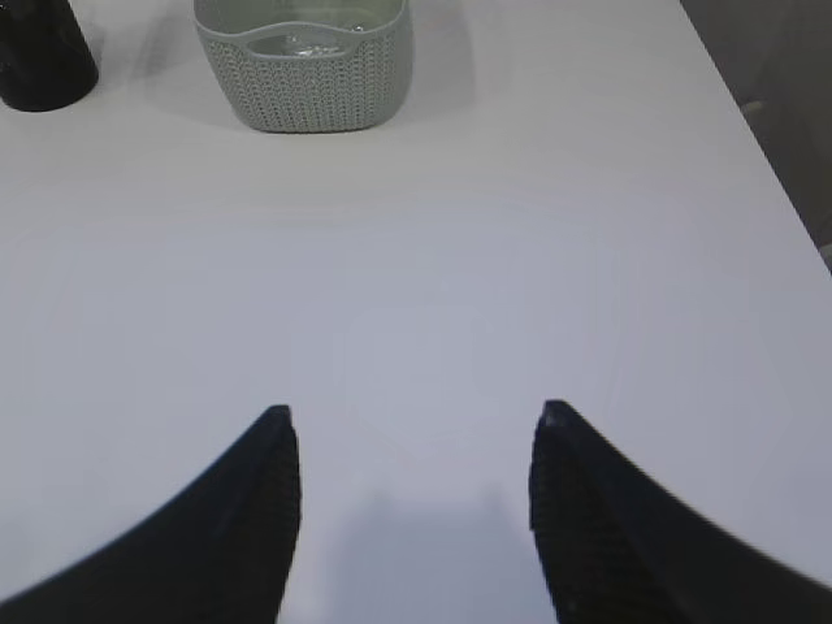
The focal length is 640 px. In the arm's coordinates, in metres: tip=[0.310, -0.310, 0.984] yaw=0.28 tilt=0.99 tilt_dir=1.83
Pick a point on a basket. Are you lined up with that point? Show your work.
Basket: pixel (302, 65)
Where the gripper would land if lowered vertically: (394, 584)
Offset right in the image ≈ -0.065 m
Offset up in the image ≈ 0.327 m
Image right, in the arm's axes = (cos(yaw), sin(yaw)) = (cos(0.28), sin(0.28)) = (0.961, 0.276)
Image up, in the arm's axes = (-sin(yaw), cos(yaw)) = (-0.276, 0.961)
Move = offset right · image right + offset up · image up = -0.065 · (0.961, 0.276) + 0.327 · (-0.276, 0.961) = (-0.153, 0.296) m
New position = tip + move = (0.310, -0.310) + (-0.153, 0.296) = (0.157, -0.014) m
Distance to move = √((-0.153)² + 0.296²) = 0.333 m
Lined up (within 0.02 m)? 0.333 ≥ 0.02, so no
